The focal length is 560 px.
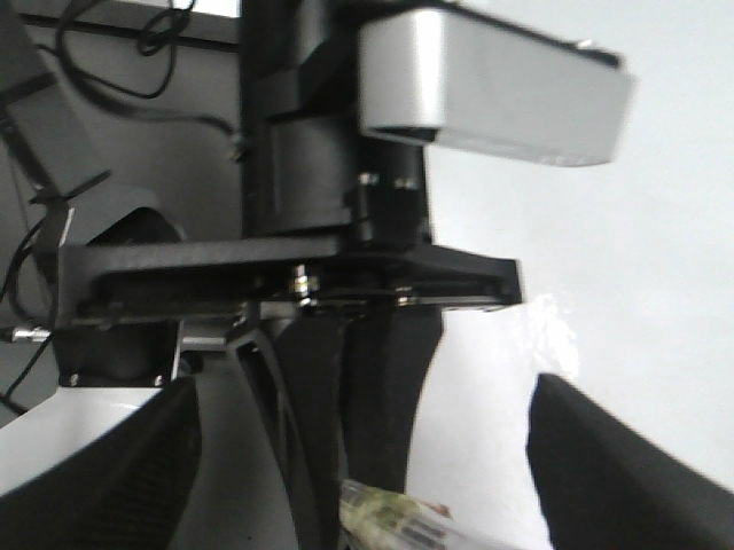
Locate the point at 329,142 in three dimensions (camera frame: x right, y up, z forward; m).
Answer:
(-0.012, 0.035, 0.163)

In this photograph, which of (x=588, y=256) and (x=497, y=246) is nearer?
(x=588, y=256)

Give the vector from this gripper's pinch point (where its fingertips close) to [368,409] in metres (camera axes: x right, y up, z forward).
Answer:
(-0.002, -0.013, 0.055)

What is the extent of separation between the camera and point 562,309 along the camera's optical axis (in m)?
0.399

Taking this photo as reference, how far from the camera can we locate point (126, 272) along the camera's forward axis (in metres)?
0.148

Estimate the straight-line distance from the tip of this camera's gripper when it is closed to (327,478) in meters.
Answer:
0.056

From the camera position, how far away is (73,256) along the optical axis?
147 mm

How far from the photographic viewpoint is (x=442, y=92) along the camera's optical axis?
0.118 meters

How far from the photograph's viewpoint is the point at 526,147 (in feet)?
0.429

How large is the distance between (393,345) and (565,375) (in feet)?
0.791

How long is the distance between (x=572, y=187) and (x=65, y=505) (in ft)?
1.424

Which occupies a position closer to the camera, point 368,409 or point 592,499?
point 592,499

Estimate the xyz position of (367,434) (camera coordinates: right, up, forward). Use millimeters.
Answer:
(-1, -52, 172)

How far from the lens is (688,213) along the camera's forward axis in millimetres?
380

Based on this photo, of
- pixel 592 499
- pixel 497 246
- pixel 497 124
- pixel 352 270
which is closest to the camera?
pixel 592 499

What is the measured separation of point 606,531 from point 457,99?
3.32 inches

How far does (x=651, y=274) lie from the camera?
0.374m

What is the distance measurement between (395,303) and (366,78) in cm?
6.9

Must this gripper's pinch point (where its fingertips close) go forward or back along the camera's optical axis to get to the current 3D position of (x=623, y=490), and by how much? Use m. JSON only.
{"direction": "back", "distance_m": 0.039}

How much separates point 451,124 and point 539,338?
30.8cm

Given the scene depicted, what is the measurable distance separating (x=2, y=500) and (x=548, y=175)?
45.0 cm

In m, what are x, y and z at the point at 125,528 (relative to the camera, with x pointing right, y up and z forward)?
(-0.035, -0.038, 0.080)

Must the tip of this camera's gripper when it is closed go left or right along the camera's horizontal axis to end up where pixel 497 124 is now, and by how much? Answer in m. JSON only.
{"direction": "right", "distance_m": 0.027}

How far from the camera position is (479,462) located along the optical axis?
378mm

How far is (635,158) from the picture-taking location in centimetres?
42.5

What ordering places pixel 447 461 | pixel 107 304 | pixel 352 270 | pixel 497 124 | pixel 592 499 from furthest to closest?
pixel 447 461 > pixel 352 270 > pixel 107 304 > pixel 497 124 > pixel 592 499

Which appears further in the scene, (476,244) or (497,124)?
(476,244)
